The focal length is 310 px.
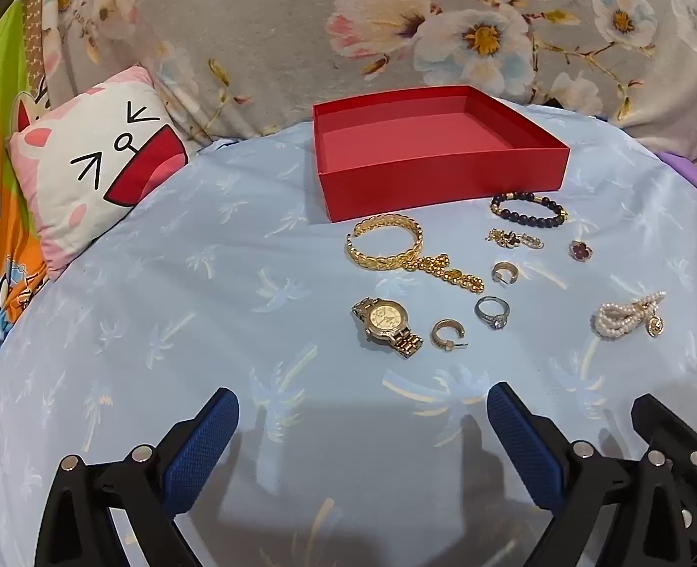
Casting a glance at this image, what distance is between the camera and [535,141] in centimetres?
26.5

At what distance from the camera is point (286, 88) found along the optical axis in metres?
0.479

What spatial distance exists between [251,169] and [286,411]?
0.349 meters

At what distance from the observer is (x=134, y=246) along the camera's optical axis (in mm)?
320

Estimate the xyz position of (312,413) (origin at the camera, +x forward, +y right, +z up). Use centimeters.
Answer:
(13.6, -1.8, -6.2)

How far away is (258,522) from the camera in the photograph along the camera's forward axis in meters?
0.098

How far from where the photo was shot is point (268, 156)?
16.20 inches

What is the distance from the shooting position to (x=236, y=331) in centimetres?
18.4

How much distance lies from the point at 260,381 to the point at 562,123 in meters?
0.523

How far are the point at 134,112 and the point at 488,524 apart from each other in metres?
0.684

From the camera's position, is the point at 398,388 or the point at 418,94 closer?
the point at 398,388

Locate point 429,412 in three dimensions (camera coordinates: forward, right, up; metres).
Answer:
(0.127, 0.036, -0.059)

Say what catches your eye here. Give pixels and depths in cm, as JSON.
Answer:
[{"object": "blue cloth", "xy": [112, 298], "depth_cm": 24.3}]

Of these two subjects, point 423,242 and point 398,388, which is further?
point 423,242

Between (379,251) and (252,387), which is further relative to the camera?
(379,251)

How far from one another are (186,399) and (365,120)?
17.07 inches

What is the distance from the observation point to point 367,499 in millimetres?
102

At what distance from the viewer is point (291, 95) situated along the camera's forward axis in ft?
1.611
